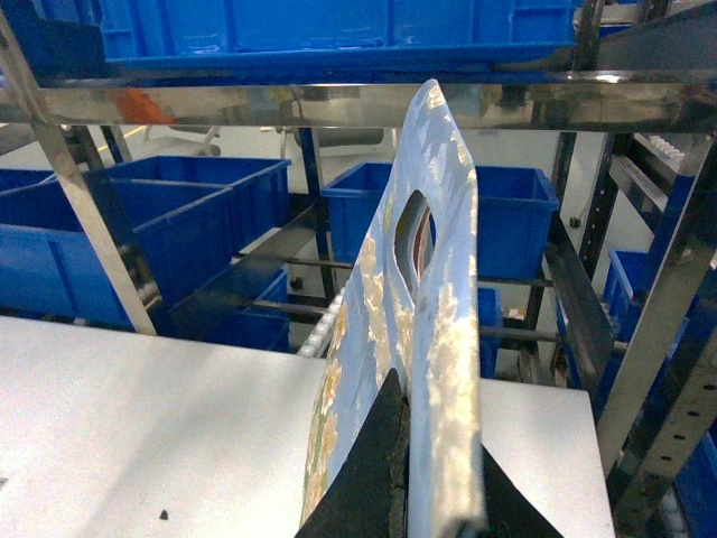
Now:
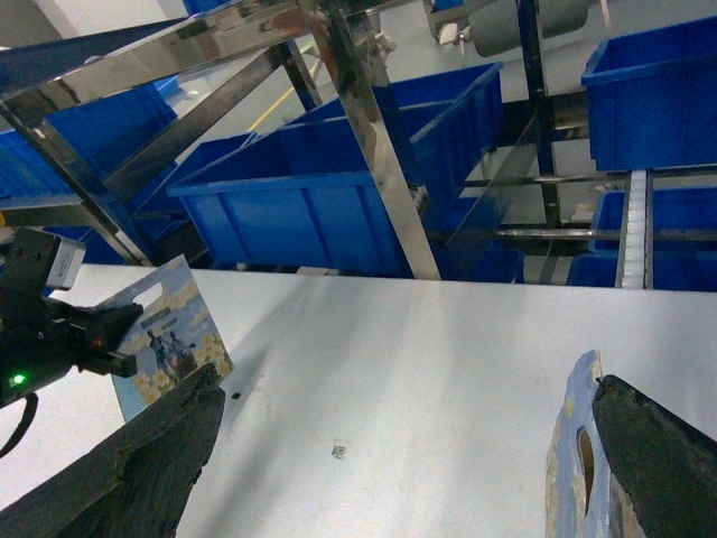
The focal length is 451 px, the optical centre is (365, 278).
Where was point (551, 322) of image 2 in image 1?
[222, 376]
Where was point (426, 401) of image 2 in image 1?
[99, 437]
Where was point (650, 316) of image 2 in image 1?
[288, 376]
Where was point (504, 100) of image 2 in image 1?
[291, 191]
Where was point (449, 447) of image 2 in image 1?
[101, 474]
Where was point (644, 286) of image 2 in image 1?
[318, 355]
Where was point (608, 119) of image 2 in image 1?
[342, 224]
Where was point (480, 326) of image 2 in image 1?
[169, 376]
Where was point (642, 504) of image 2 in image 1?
on the gripper
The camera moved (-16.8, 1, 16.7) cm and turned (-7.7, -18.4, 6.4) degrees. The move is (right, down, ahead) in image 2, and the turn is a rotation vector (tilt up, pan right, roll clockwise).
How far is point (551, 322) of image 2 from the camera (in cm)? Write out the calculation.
Match in image 1: (222, 376)
Lens distortion: small
Without the rotation = (222, 376) rotated by (7.7, 18.4, -6.4) degrees = (380, 317)
Parallax in x = 380 - 551 = -171 px
Pixels from centre = 380 - 365 = 15 px
Depth = (focal length × move right - pixels from centre × move ahead) / parallax = (451 × (-16.8) - 15 × 16.7) / (-171) = (-7576.8 - 250.5) / (-171) = -7827.3 / (-171) = 45.8 cm
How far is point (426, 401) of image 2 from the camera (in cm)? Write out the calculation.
Match in image 1: (99, 437)
Lens distortion: small
Without the rotation = (99, 437) rotated by (7.7, 18.4, -6.4) degrees = (287, 374)
Parallax in x = 287 - 426 = -139 px
Pixels from centre = 287 - 365 = -78 px
Depth = (focal length × move right - pixels from centre × move ahead) / parallax = (451 × (-16.8) - (-78) × 16.7) / (-139) = (-7576.8 - (-1302.6)) / (-139) = -6274.2 / (-139) = 45.1 cm
